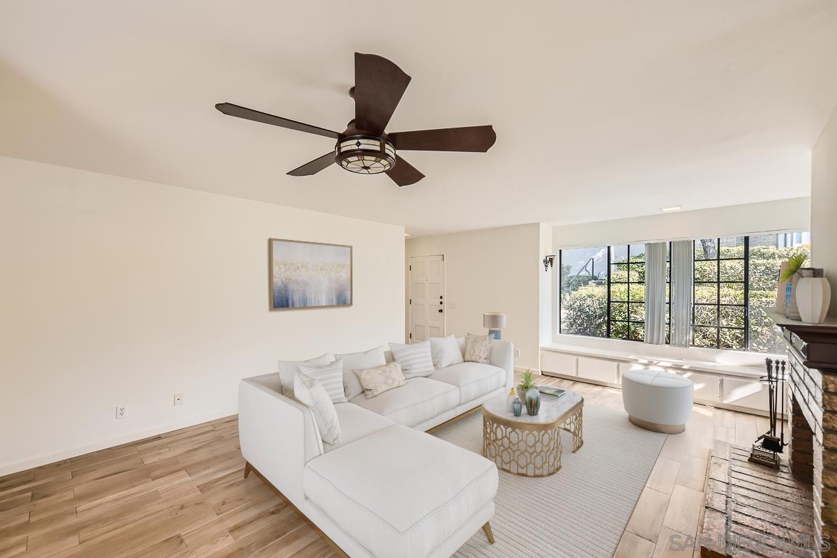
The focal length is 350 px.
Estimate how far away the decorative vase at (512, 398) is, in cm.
304.9
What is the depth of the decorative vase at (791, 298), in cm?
210.2
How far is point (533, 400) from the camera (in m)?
2.893
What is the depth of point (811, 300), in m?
1.775
